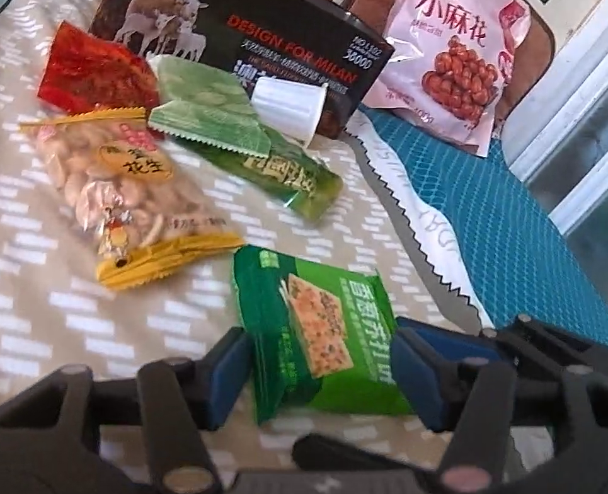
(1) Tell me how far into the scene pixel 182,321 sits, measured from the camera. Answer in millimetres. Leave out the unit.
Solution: 158
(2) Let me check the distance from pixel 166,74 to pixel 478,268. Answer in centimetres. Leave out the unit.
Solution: 25.0
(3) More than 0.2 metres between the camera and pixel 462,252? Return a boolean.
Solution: true
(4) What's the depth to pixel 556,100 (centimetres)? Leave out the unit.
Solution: 68.4
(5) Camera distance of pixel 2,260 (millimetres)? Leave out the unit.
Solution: 130
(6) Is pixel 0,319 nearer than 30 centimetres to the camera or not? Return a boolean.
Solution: true
